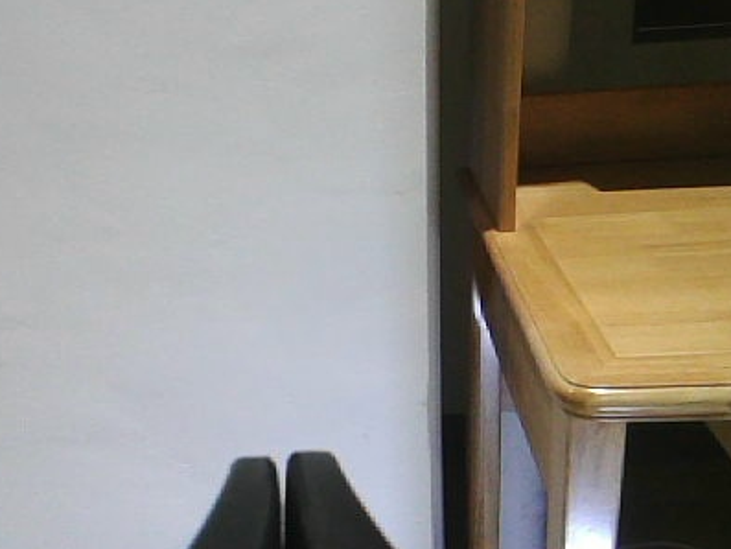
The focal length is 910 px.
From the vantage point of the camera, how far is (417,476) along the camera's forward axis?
862 mm

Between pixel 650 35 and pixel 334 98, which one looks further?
pixel 650 35

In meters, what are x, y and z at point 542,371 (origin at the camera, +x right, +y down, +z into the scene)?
(0.116, 0.064, 0.615)

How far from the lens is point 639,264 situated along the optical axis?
0.751 metres

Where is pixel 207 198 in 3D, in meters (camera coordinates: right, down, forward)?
(-0.143, -0.070, 0.822)

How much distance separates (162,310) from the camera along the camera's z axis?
862 millimetres

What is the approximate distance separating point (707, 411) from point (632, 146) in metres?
0.517

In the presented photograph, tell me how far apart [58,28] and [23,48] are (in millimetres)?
36

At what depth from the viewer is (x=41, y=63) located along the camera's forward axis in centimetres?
77.5

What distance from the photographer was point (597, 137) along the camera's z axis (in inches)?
40.72

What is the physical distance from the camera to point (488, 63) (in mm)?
867

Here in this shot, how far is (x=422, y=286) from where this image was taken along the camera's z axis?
0.858 metres

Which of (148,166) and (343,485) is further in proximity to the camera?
(148,166)

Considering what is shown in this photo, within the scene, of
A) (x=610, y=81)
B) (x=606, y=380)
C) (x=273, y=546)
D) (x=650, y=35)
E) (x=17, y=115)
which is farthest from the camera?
(x=610, y=81)

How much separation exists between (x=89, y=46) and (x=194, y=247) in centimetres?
20.0

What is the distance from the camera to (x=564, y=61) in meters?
1.055

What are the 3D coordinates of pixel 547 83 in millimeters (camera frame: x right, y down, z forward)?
(205, -215, 1066)

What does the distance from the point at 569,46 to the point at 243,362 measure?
0.508 m

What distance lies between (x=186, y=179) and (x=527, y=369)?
1.154ft

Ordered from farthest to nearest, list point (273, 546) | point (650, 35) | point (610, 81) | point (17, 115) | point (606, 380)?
point (610, 81)
point (650, 35)
point (17, 115)
point (606, 380)
point (273, 546)

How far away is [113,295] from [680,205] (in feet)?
1.760

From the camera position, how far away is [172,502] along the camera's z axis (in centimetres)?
84.3

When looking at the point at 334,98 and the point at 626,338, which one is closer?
the point at 626,338
